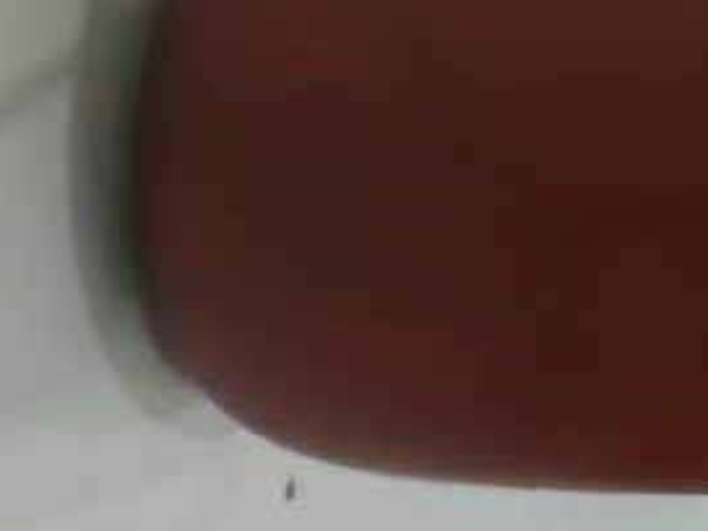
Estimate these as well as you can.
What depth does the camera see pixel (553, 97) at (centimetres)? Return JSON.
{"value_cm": 18.7}
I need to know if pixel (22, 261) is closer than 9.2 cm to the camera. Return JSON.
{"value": false}
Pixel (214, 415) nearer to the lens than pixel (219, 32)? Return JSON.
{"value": false}
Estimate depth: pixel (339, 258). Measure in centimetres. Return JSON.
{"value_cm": 20.3}
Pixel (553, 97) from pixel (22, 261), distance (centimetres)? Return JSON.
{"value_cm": 7.2}
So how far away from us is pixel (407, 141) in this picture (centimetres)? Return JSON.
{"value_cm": 19.5}
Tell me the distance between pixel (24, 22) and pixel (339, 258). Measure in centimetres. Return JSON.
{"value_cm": 4.8}
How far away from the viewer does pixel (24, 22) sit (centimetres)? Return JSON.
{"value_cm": 20.4}
